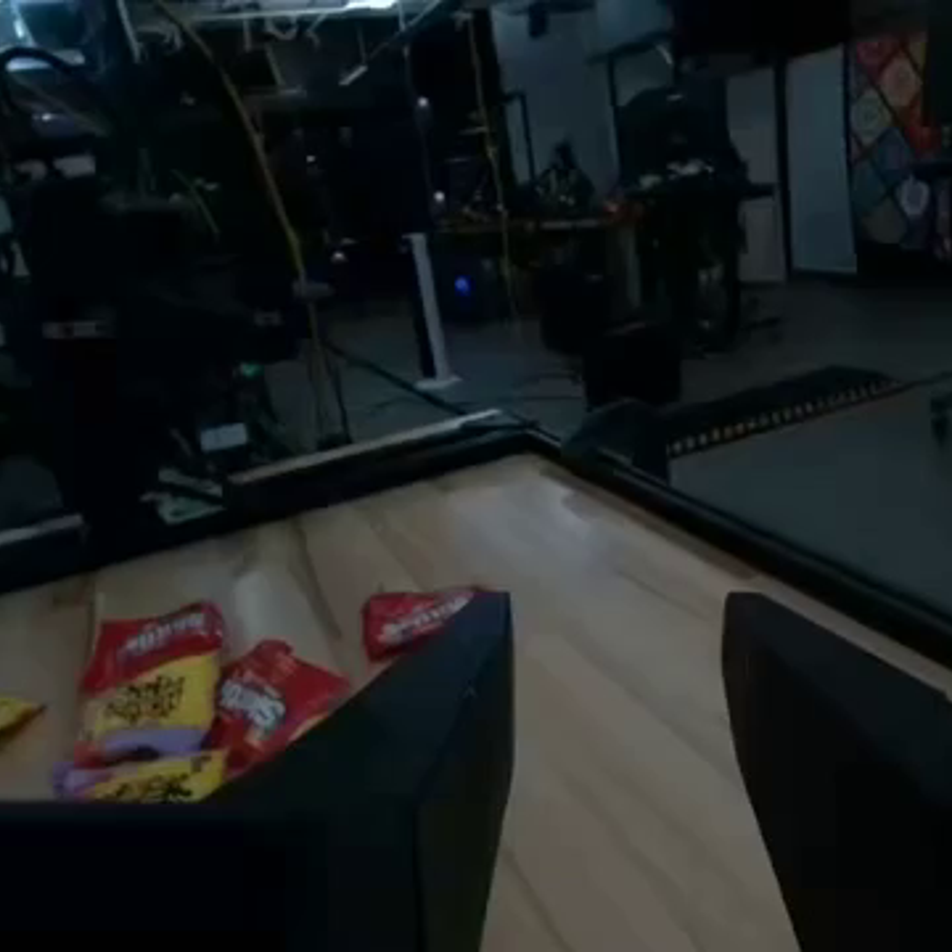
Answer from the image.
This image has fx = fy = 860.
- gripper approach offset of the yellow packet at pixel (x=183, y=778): 0.22 m.
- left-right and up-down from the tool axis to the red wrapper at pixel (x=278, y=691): 0.15 m left, 0.20 m down.
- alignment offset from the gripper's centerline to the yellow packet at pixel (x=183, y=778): 0.18 m left, 0.21 m down.
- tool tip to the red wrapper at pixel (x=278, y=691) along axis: 0.28 m.
